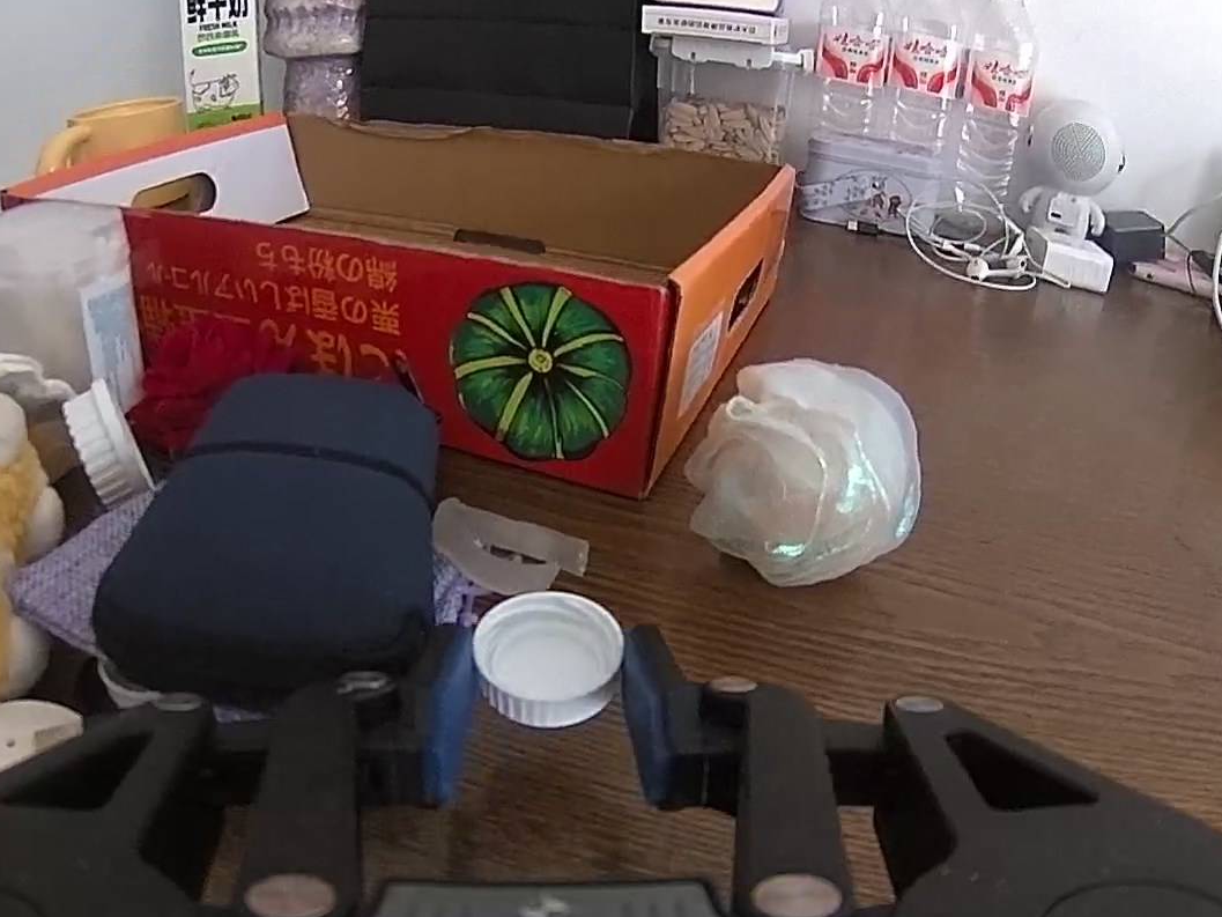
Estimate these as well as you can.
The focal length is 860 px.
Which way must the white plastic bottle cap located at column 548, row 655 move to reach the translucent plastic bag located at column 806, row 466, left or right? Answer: Right
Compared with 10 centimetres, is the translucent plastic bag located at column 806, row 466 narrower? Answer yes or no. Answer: Yes
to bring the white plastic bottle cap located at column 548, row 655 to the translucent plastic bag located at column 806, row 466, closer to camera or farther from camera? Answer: Farther
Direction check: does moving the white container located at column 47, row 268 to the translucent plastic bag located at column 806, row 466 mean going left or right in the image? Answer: Right
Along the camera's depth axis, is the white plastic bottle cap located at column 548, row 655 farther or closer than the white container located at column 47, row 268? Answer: Closer
